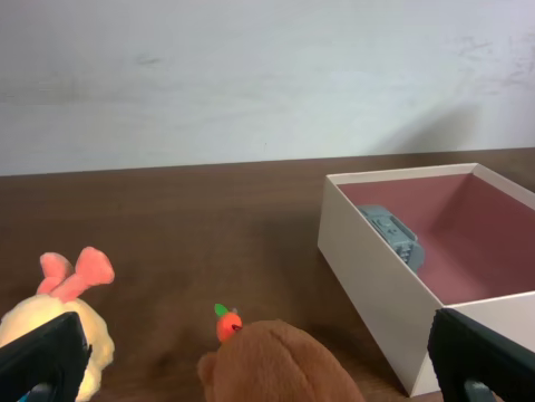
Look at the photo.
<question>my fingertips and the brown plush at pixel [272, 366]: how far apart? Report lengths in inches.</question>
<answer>4.2 inches.</answer>
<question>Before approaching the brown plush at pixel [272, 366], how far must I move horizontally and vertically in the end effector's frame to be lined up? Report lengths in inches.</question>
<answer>Right by 0.2 inches, down by 3.4 inches.</answer>
